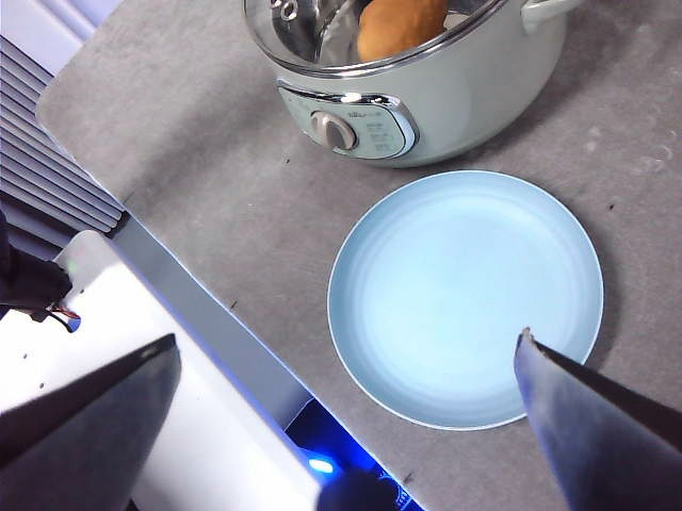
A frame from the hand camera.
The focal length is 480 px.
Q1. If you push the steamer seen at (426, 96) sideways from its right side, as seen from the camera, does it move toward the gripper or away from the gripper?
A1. toward the gripper

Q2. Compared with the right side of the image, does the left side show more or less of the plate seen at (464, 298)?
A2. less

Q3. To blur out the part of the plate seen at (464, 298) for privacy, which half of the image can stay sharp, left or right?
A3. left

